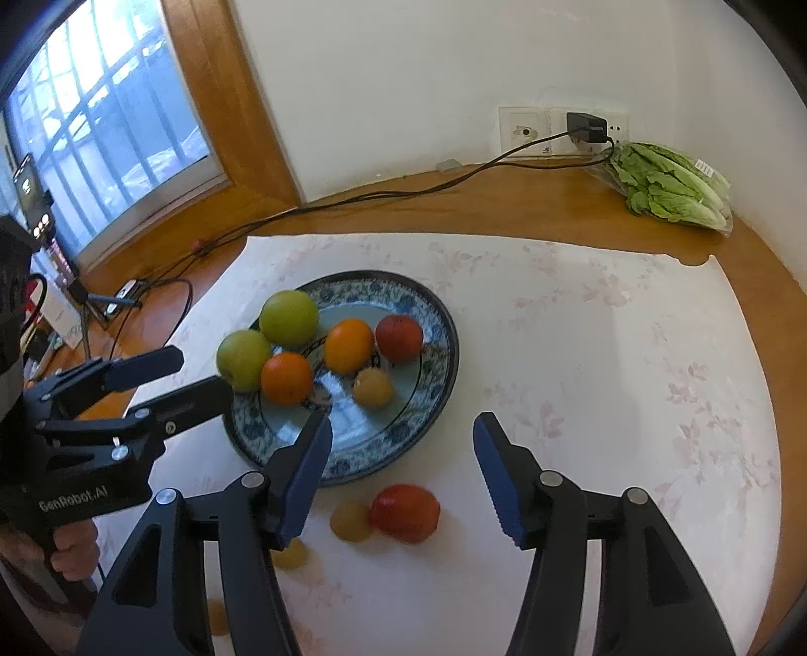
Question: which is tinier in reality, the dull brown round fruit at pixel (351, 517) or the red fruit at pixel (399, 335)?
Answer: dull brown round fruit

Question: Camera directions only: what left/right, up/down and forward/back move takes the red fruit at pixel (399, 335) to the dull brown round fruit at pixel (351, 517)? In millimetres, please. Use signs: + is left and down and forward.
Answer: 23, 91, -56

